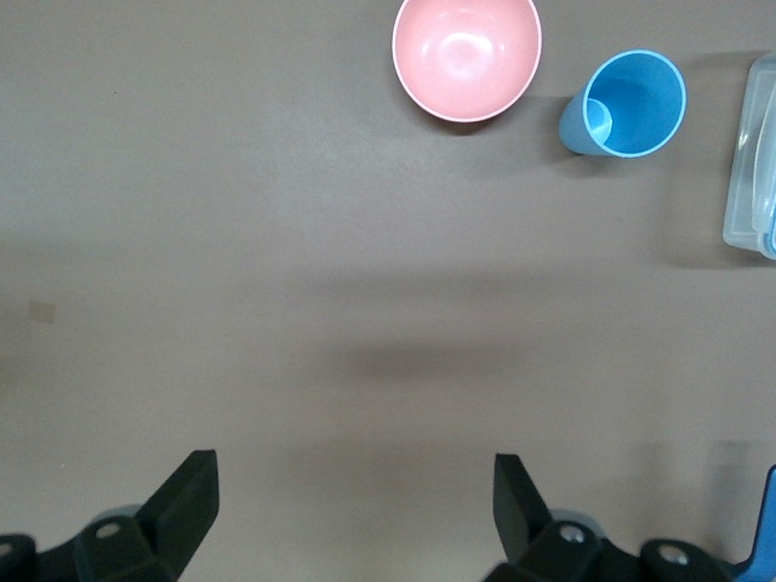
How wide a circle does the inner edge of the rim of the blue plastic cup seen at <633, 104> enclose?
2.9 inches
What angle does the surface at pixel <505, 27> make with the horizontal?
45 deg
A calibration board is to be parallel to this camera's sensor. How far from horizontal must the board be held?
11 deg
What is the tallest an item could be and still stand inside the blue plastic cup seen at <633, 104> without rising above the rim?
4.0 inches
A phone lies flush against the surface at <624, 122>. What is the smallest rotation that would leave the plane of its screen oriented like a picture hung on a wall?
7 deg
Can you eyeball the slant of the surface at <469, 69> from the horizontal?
5 deg
